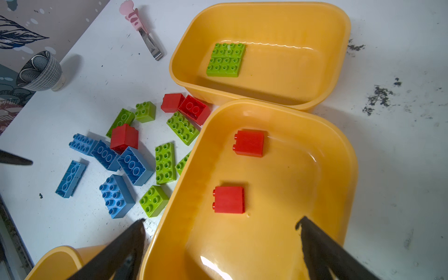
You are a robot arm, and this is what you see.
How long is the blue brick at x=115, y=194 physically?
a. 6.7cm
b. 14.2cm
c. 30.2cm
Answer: a
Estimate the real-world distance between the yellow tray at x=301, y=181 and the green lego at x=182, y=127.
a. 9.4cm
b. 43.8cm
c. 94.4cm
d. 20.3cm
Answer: d
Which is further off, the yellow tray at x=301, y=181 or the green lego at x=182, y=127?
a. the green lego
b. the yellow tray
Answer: a
